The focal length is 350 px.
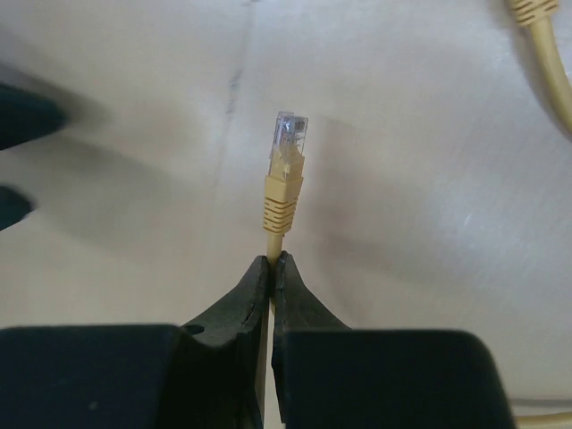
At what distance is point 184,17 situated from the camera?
0.510 ft

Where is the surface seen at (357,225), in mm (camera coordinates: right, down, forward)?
(34, 4, 173)

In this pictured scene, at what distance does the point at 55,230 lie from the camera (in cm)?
22.7

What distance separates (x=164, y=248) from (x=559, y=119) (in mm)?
200

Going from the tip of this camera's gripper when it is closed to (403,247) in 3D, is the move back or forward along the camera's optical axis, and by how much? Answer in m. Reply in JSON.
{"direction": "forward", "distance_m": 0.022}

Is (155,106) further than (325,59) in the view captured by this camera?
Yes

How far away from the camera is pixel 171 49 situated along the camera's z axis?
16.3cm

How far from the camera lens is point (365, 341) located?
3.3 centimetres

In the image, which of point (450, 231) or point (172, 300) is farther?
point (172, 300)

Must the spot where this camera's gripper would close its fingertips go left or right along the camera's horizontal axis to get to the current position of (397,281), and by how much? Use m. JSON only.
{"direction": "right", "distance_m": 0.061}

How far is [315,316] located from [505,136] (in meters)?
0.115

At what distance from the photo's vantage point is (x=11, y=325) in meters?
0.279

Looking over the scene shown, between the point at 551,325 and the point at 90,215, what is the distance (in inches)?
10.13

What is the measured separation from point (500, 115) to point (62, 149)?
223 mm

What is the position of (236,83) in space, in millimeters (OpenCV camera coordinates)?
(-24, -61, 161)

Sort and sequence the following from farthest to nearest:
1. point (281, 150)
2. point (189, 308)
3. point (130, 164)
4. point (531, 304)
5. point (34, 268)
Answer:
point (34, 268) > point (189, 308) > point (130, 164) > point (531, 304) > point (281, 150)

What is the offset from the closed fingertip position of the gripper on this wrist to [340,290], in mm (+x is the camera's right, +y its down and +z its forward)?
(33, 20, 41)

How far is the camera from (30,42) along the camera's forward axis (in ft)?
0.588

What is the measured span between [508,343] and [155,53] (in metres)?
0.225

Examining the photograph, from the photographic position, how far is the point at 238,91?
162mm

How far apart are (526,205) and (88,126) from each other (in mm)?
219

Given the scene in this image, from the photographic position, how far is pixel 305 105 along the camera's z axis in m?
0.157

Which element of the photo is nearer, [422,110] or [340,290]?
[422,110]

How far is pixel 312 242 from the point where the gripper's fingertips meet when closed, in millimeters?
39

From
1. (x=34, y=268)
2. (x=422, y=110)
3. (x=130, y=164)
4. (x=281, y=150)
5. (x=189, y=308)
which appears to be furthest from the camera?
(x=34, y=268)

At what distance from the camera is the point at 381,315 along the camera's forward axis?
0.190 m

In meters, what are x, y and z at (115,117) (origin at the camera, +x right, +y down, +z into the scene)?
(-0.090, -0.052, 0.184)
